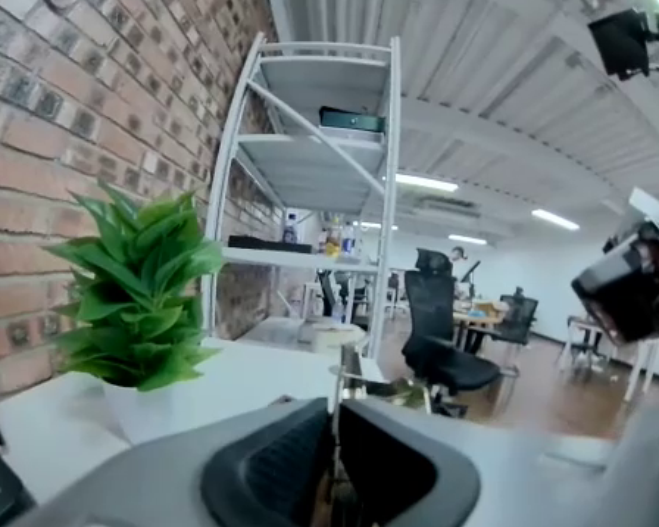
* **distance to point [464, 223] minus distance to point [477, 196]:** 575 mm
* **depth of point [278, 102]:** 693 mm
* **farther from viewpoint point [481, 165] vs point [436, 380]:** point [481, 165]
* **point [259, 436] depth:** 64 mm
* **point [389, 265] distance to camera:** 670 mm
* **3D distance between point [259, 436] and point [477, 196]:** 4932 mm
